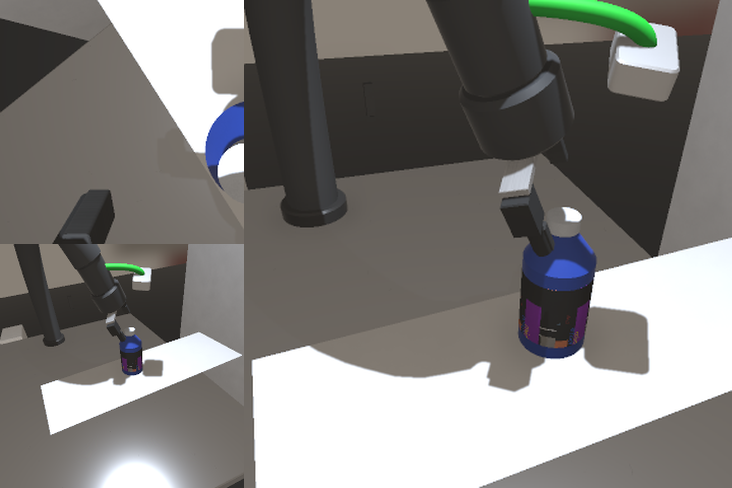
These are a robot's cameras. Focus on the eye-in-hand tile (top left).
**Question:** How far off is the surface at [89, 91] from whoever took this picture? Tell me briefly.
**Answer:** It's about 34.0 cm away.

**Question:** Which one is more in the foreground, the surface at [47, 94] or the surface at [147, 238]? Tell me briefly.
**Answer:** That would be the surface at [147, 238].

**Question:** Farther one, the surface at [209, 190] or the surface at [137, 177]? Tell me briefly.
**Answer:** The surface at [137, 177], I'd say.

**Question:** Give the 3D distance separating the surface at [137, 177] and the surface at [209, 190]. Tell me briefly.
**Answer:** The distance is about 8.7 cm.

